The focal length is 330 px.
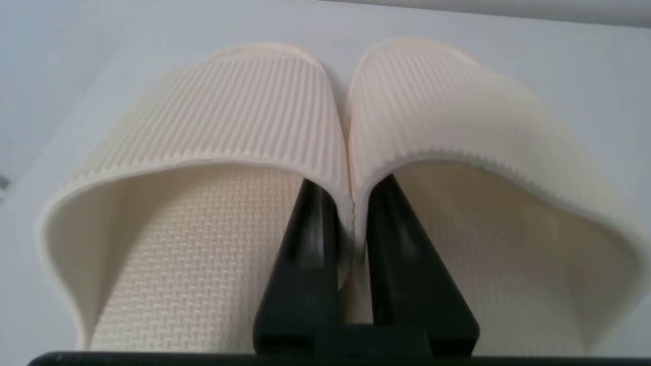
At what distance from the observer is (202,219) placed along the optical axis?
6.84 inches

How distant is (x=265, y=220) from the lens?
0.178 metres

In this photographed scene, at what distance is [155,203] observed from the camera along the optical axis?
17.7cm

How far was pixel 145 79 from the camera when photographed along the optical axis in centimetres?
23.7

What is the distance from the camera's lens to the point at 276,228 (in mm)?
174

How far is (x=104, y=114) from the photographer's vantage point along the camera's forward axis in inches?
8.92
